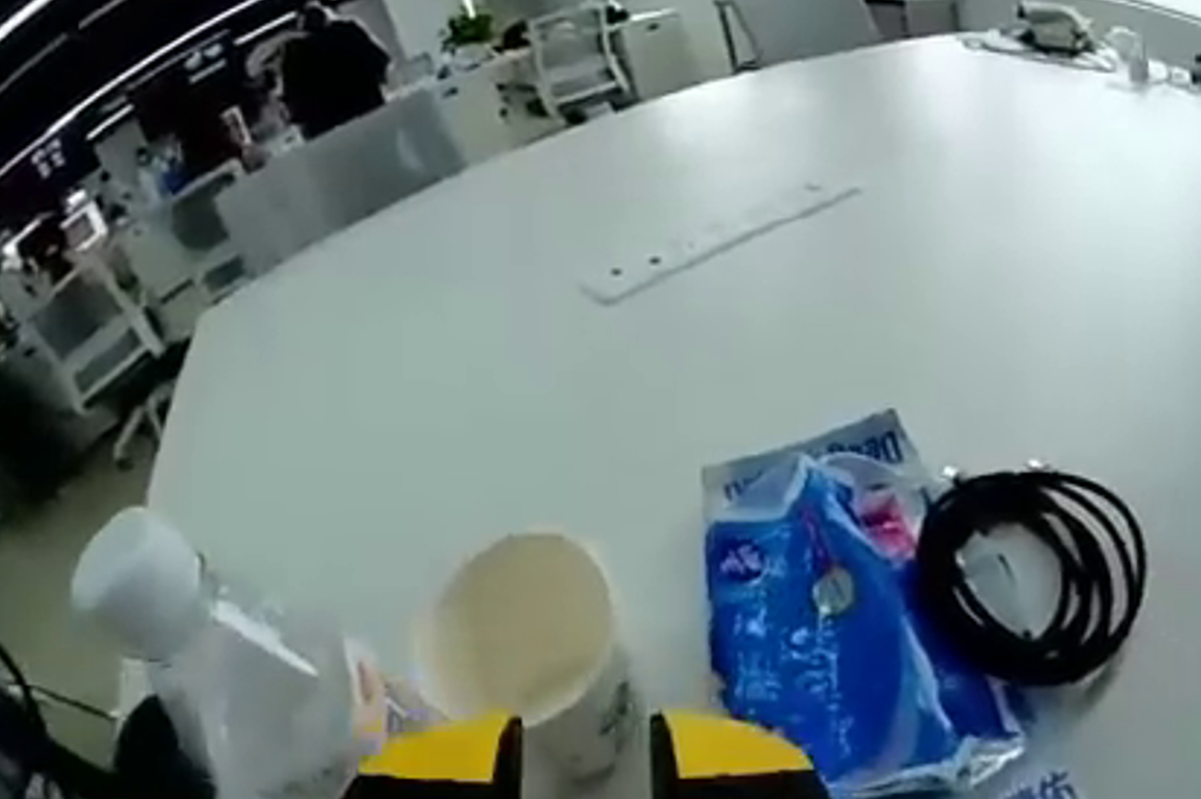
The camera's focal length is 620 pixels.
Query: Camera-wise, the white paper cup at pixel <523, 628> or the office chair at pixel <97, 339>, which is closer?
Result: the white paper cup
